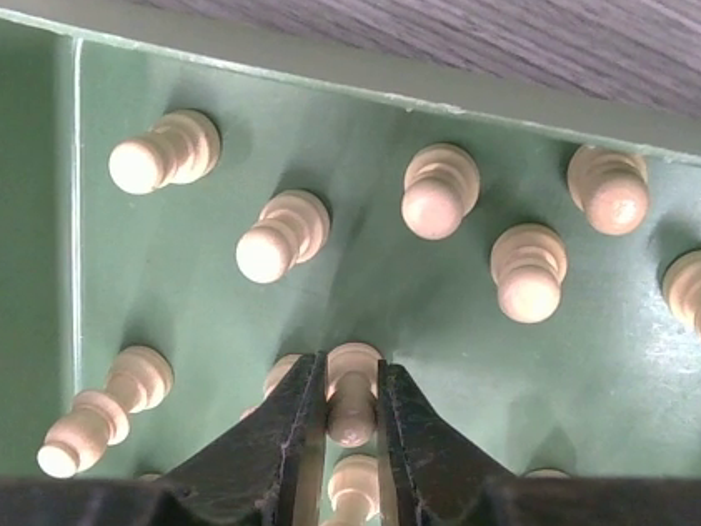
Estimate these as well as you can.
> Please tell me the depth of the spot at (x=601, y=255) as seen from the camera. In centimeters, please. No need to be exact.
~14cm
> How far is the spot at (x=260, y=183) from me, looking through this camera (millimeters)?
~152mm
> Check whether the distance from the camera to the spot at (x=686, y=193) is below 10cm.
No
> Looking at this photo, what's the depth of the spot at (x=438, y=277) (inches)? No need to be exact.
~6in
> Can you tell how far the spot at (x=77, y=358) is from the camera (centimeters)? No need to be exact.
~18cm
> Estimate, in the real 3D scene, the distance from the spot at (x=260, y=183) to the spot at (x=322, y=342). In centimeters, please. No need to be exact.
~4cm
